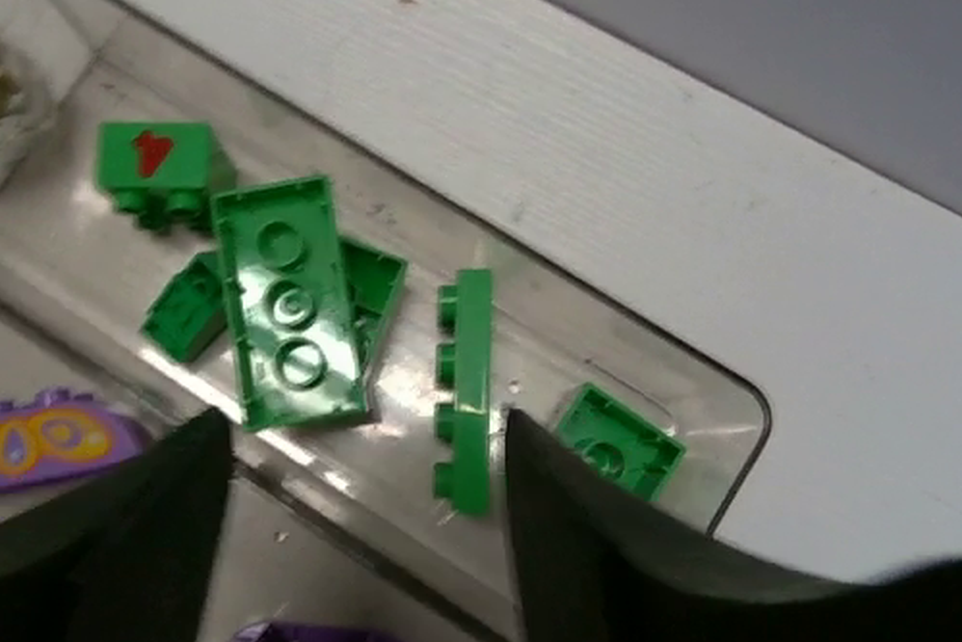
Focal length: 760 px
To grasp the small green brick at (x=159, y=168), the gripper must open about 40 millimeters.
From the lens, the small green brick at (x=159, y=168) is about 207 millimeters away.
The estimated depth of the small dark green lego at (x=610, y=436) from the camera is 204 millimeters.
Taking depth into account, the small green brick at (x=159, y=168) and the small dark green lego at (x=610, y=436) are 143 millimeters apart.
